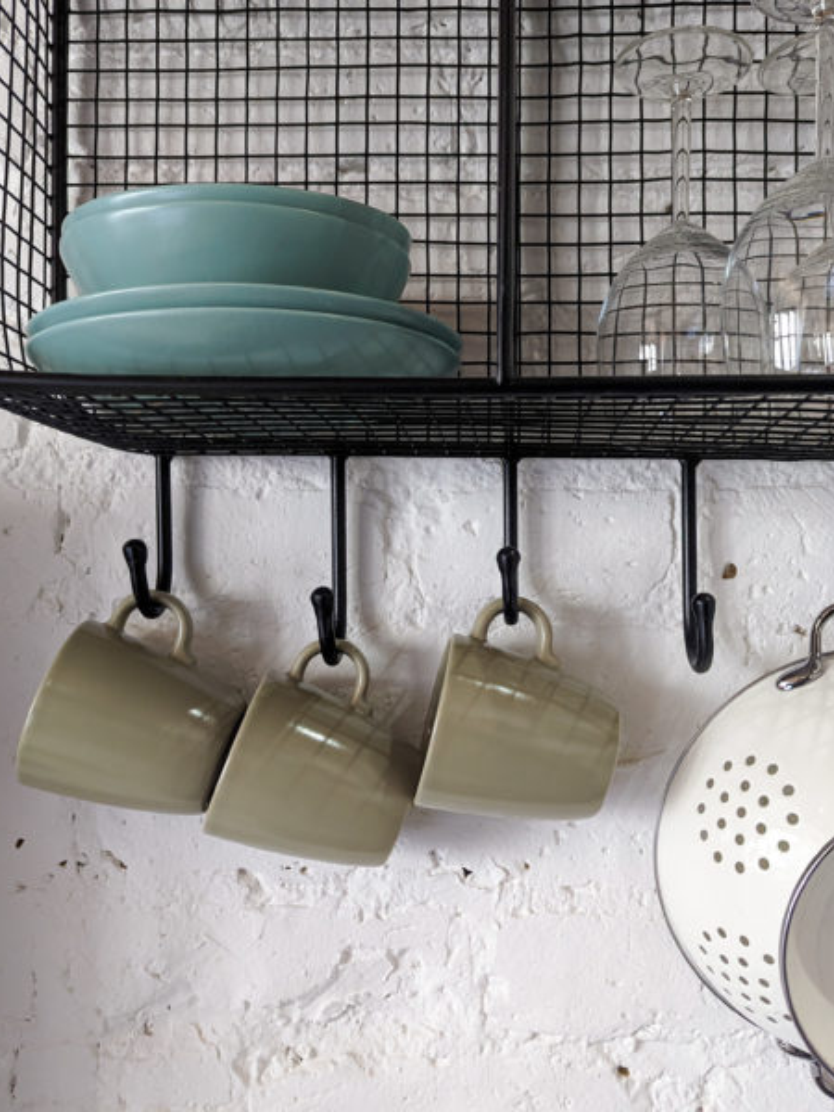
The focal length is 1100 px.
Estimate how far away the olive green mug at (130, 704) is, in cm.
73.9
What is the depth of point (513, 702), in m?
0.726
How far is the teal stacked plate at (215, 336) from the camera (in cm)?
58.4
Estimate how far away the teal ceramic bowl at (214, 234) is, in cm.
61.2
